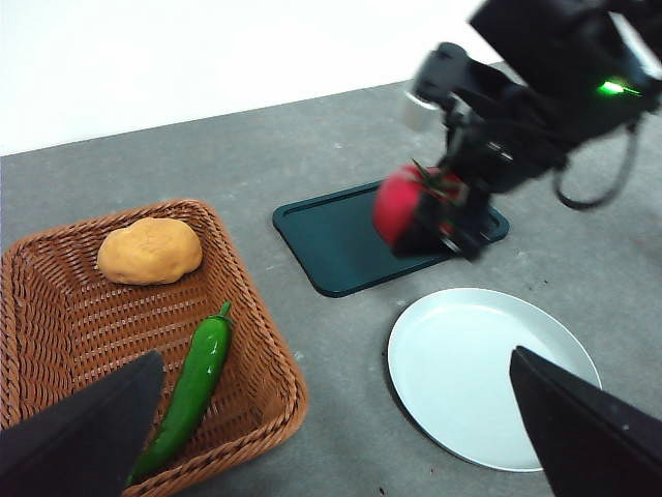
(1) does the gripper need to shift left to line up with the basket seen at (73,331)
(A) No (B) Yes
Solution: B
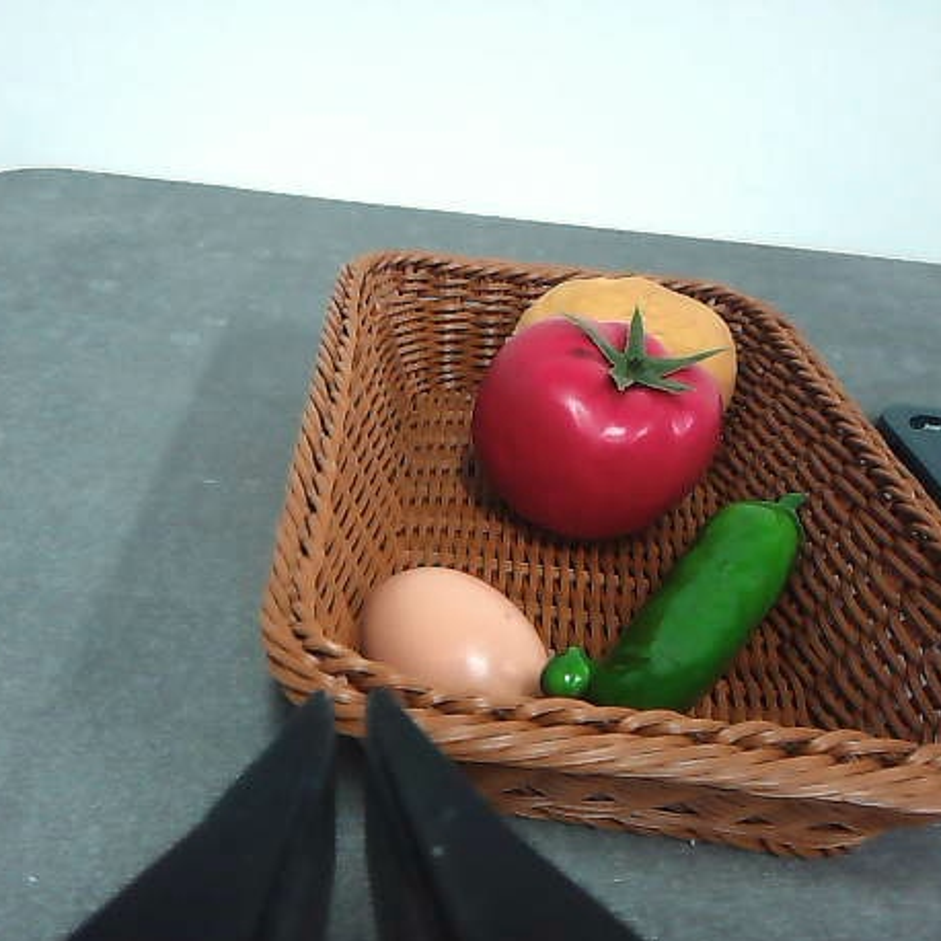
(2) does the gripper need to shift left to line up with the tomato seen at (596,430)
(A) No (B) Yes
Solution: A
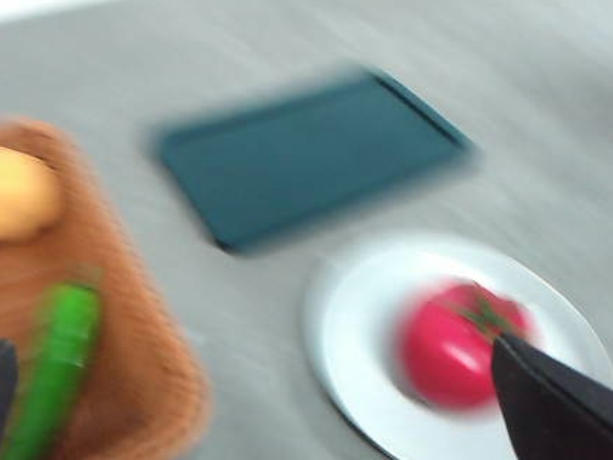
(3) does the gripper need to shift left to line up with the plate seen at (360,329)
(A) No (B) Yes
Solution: A
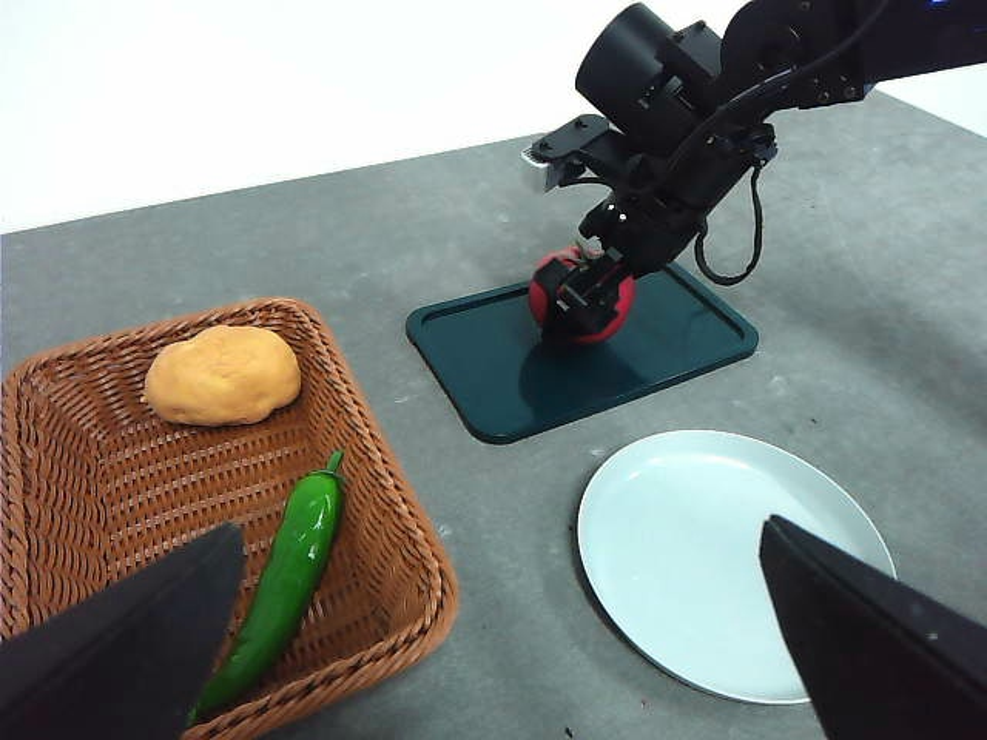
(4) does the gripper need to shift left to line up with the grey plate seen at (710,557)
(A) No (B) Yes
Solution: A
